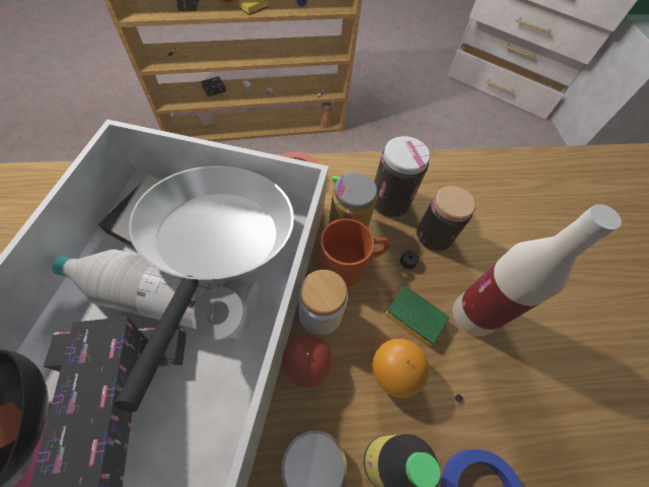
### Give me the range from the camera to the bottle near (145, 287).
0.504 meters

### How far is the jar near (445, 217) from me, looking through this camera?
0.580 meters

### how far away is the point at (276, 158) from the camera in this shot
0.599 meters

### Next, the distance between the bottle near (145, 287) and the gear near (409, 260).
0.428 meters

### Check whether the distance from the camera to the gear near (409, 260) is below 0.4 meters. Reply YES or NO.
NO

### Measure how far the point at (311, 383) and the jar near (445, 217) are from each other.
0.333 meters

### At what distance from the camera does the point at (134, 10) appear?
1.249 meters

